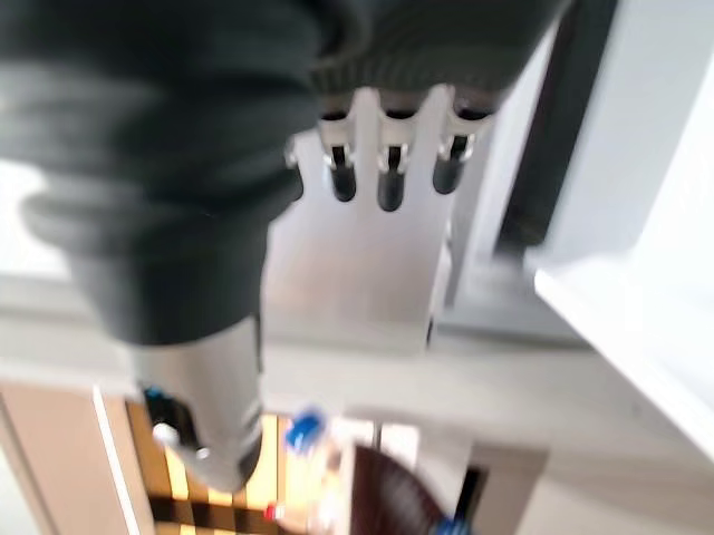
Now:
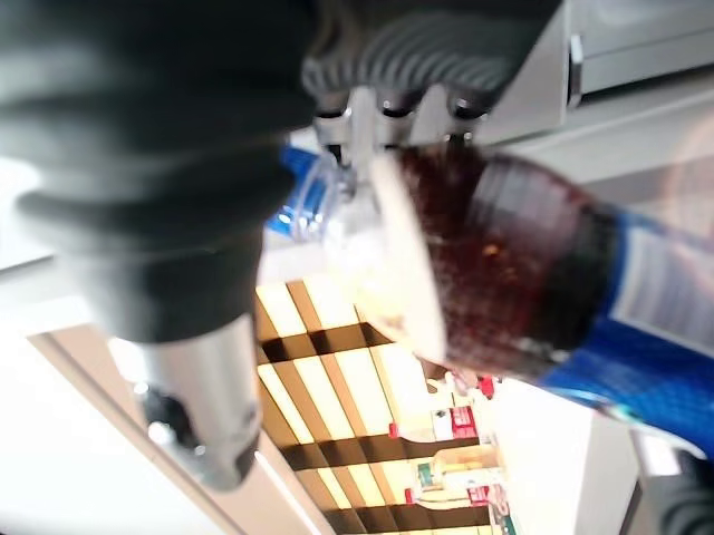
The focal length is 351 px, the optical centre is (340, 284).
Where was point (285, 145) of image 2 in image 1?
on the gripper
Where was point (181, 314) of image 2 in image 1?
on the gripper
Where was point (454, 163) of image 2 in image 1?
moved
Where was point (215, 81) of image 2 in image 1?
on the gripper
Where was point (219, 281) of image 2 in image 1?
on the gripper
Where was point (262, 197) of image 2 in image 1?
on the gripper
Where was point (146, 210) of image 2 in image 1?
on the gripper
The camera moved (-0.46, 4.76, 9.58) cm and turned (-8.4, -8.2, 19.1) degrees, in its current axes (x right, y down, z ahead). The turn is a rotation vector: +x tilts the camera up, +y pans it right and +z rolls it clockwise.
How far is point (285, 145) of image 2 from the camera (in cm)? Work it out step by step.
Same point in image 1: it moves with the camera, so can't triangulate
Depth by eye ≈ 6.3 cm
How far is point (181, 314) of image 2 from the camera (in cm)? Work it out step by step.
Same point in image 1: it moves with the camera, so can't triangulate
Depth by eye ≈ 6.4 cm
